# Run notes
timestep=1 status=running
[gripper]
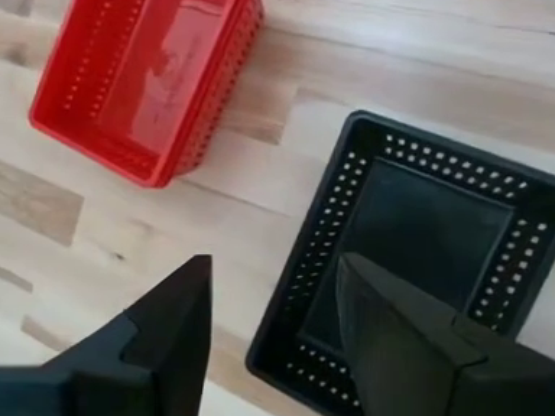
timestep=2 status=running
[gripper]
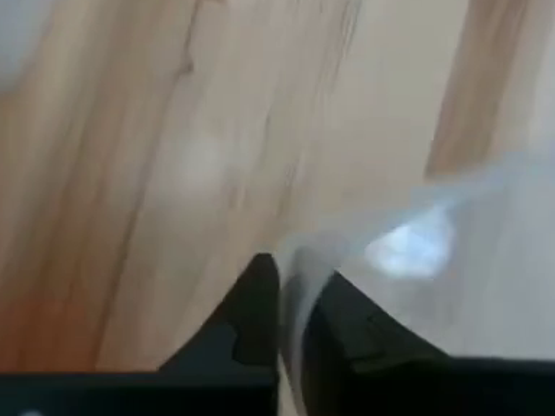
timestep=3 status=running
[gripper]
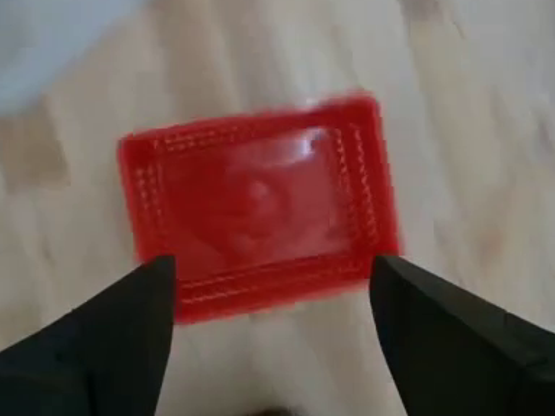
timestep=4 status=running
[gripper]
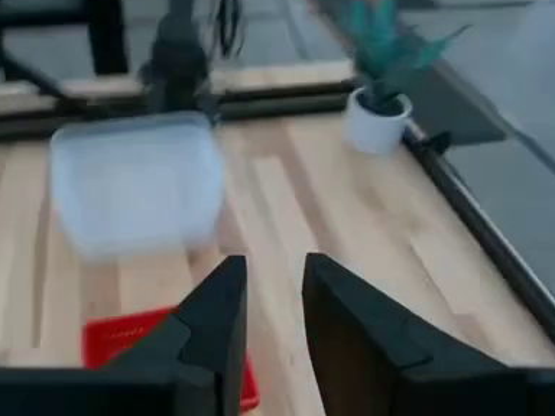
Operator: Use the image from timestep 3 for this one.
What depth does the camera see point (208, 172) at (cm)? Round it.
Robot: Point (208, 172) sits about 33 cm away.
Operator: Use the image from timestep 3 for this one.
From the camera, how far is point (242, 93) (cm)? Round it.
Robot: Point (242, 93) sits about 35 cm away.
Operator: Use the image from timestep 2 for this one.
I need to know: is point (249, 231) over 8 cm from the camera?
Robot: yes
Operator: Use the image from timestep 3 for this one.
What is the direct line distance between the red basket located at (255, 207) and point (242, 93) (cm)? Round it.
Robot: Best guess: 9 cm.
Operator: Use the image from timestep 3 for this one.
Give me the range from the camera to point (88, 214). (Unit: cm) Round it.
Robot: The depth is 33 cm.
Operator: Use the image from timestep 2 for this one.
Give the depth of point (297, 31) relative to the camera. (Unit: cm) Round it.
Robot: The depth is 18 cm.
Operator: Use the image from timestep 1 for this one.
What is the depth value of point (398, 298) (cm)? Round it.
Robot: Its depth is about 8 cm.
